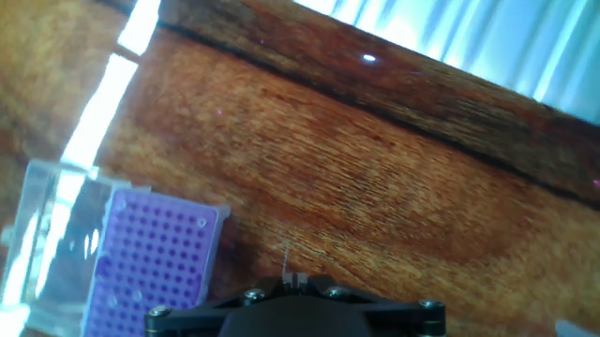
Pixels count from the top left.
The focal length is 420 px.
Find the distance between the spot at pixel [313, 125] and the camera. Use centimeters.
Approximately 35.9 cm.
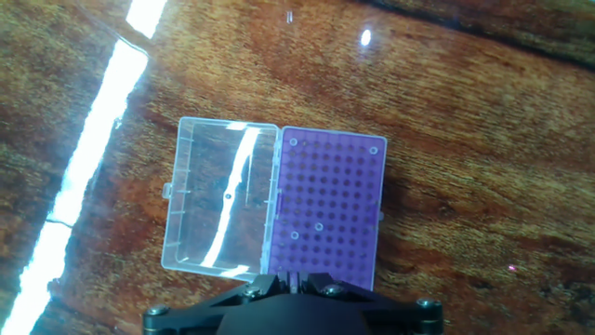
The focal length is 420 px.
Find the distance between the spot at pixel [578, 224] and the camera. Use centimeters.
Approximately 36.6 cm.
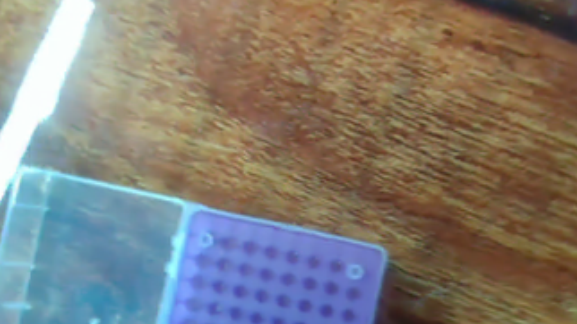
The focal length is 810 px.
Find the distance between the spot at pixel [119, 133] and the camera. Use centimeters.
Approximately 39.1 cm.
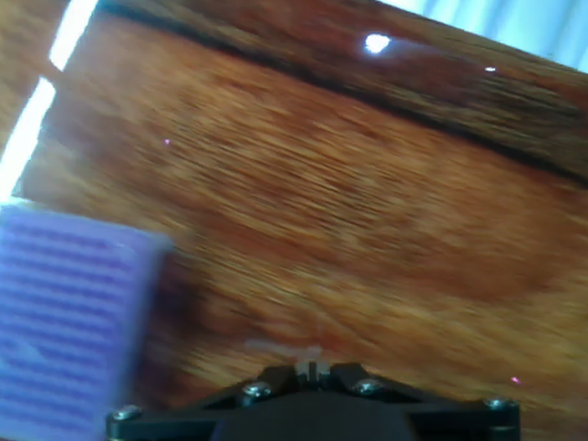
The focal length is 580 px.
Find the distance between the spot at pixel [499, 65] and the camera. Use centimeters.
Approximately 34.7 cm.
